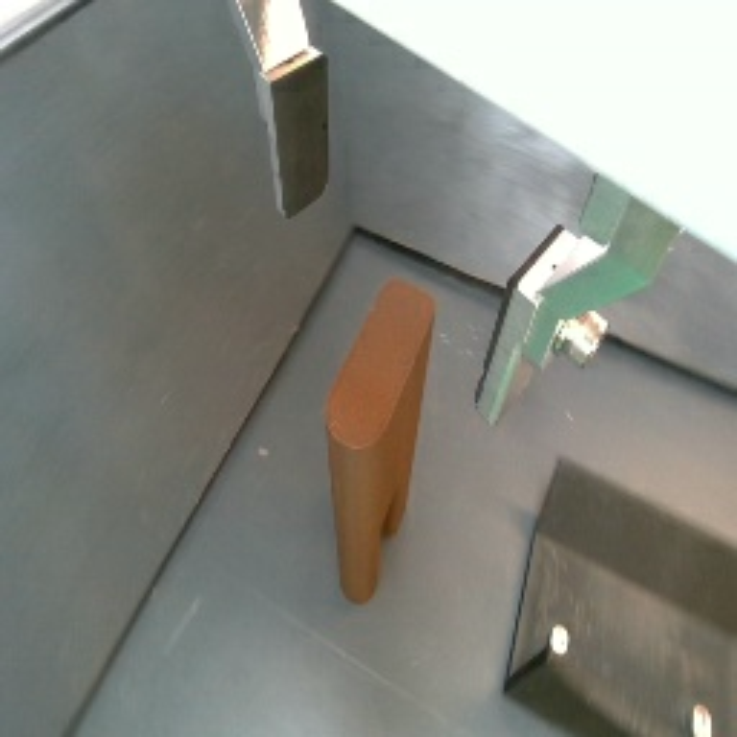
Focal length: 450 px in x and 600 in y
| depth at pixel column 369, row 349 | 175mm. |
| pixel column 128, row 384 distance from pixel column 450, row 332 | 241mm. |
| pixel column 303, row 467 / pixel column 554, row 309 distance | 239mm. |
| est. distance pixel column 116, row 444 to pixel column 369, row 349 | 180mm. |
